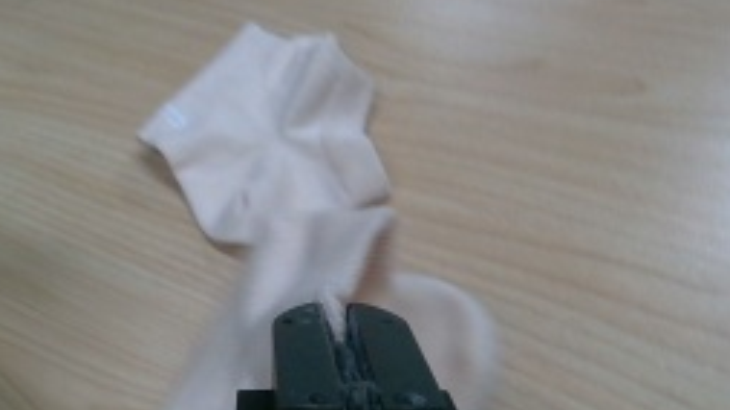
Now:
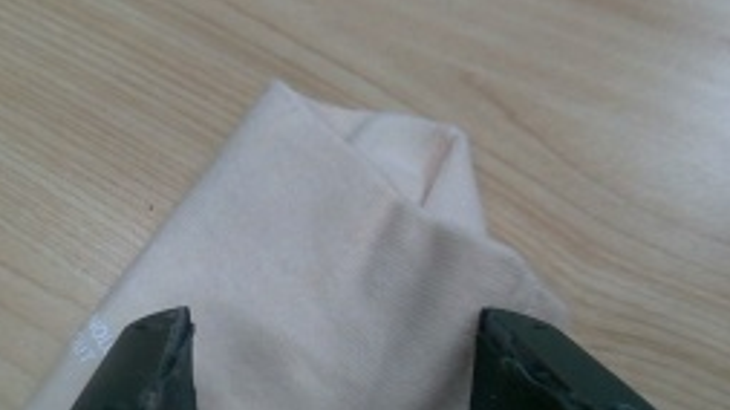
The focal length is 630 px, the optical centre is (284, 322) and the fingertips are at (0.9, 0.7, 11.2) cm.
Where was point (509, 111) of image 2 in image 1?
[364, 31]
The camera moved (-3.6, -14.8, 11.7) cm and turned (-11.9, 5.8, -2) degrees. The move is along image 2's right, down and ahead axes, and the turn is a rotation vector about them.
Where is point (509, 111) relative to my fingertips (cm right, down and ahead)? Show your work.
Same point in image 1: (364, 31)
Lens distortion: small
Without the rotation = (364, 31) rotated by (11.9, -5.8, 2) degrees = (320, -141)
Disparity in y = -141 - 111 = -252 px
Pixels from centre = -141 - 322 = -463 px
Depth = (focal length * move down - pixels from centre * move ahead) / disparity = (630 * (-14.8) - (-463) * 11.7) / (-252) = (-9324 - (-5417.1)) / (-252) = -3906.9 / (-252) = 15.5 cm
Right of the camera = (x - centre x) * depth / focal length = (509 - 284) * 15.5 / 630 = 5.5 cm
Down from the camera = (y - centre y) * depth / focal length = (111 - 322) * 15.5 / 630 = -5.2 cm
From the fingertips = (right, down, depth) - fingertips = (5.5, -5.2, 15.5) - (0.9, 0.7, 11.2) = (4.6, -5.9, 4.3) cm
Is that point where the fingertips would close? no
